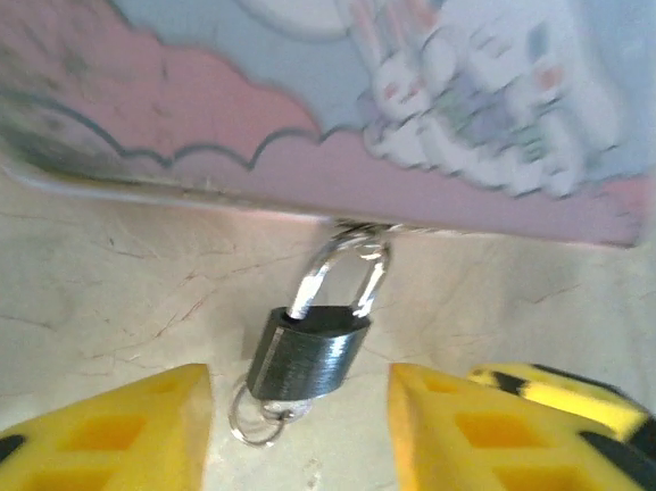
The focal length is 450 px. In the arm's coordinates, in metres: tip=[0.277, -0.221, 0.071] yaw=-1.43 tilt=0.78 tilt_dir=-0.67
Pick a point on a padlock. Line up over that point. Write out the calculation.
Padlock: at (309, 351)
Where the gripper would land: (199, 343)
Error right in the picture ≈ 0.020 m
Error up in the picture ≈ 0.000 m
Picture right, in the arm's axes = (cos(yaw), sin(yaw)) = (cos(-1.43), sin(-1.43)) = (0.140, -0.990)
Picture up, in the arm's axes = (-sin(yaw), cos(yaw)) = (0.990, 0.140)
Move = error right · picture right + error up · picture up = 0.020 · (0.140, -0.990) + 0.000 · (0.990, 0.140) = (0.003, -0.020) m
Target = tip + move = (0.277, -0.221) + (0.003, -0.020) = (0.280, -0.241) m
Distance to move = √(0.003² + (-0.020)²) = 0.02022 m
Lined up before the move (within 0.02 m)? 0.02022 ≥ 0.02, so no
